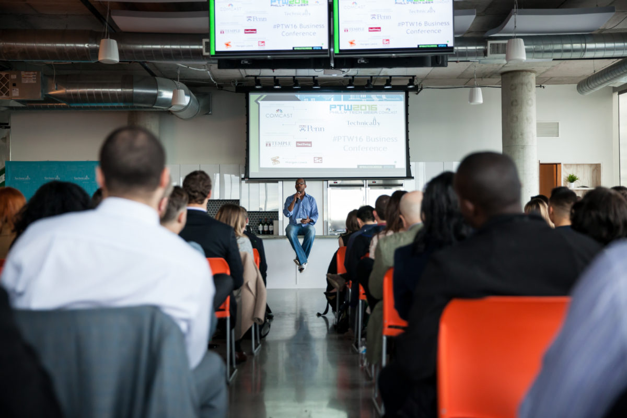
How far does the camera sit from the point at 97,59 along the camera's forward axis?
5.66 metres

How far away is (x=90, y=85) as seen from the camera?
752 cm

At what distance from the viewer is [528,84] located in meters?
8.22

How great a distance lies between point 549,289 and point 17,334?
119cm

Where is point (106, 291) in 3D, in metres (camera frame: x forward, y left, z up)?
(1.07, 0.46, -0.18)

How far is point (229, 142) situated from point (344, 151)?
246 centimetres

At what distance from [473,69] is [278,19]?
567 centimetres

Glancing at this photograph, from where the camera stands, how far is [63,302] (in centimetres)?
106

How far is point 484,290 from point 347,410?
5.40ft

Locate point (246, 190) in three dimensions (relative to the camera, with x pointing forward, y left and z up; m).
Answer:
(9.40, 1.31, 0.36)

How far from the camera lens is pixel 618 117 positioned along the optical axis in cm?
951

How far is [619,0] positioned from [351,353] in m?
5.63

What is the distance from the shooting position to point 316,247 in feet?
23.4

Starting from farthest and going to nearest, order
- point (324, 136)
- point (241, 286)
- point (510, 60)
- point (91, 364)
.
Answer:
point (324, 136), point (510, 60), point (241, 286), point (91, 364)

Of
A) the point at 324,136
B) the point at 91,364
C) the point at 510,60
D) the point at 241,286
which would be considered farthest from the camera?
the point at 324,136

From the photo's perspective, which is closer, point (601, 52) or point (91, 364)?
point (91, 364)

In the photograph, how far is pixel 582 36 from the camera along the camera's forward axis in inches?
236

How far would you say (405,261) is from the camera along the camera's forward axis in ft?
6.59

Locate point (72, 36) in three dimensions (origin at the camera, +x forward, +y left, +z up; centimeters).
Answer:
(568, 284, 203)

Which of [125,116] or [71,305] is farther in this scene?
[125,116]

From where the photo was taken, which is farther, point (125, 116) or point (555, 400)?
point (125, 116)

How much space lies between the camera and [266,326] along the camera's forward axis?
15.5 feet

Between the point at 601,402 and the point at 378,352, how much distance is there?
80.9 inches
